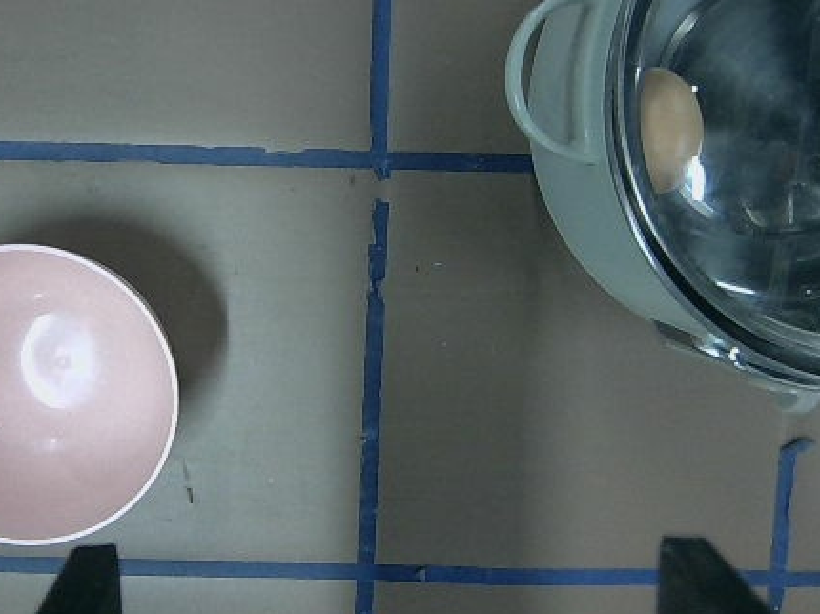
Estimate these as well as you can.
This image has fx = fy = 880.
Aligning the TCP with the brown egg at (672, 119) requires a shift to the right.
The gripper, to aim squarely at the brown egg at (672, 119), must move in the image up.
The approach-axis offset between the TCP and the brown egg at (672, 119) is 25.5 centimeters.
